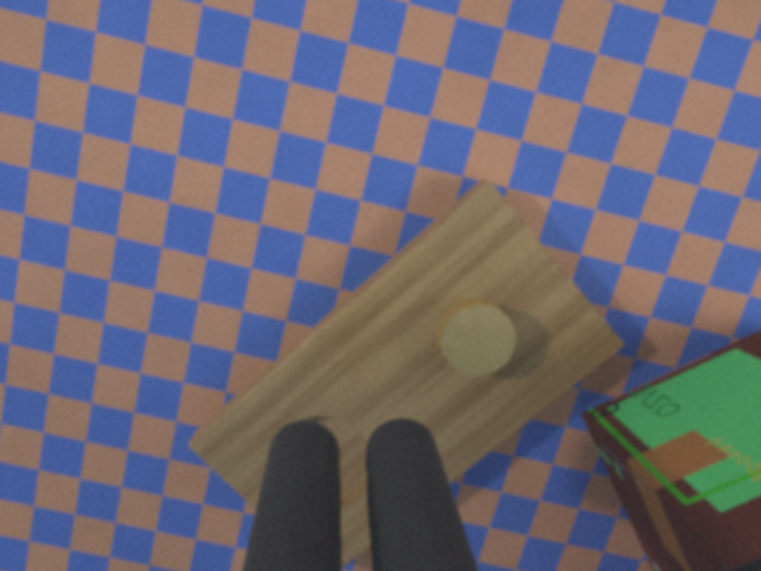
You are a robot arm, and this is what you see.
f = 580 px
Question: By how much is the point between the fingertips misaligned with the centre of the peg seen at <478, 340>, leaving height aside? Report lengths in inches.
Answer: 1.4 inches.

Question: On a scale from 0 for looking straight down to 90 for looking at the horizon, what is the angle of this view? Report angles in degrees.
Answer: 12 deg.

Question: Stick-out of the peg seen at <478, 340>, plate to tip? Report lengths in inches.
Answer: 0.3 inches.

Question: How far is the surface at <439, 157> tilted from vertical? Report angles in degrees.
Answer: 90 deg.

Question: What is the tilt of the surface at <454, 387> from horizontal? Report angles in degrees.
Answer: 0 deg.

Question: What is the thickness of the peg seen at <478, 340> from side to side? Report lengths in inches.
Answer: 0.7 inches.

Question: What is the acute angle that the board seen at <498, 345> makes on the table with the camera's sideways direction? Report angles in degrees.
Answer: 41 deg.

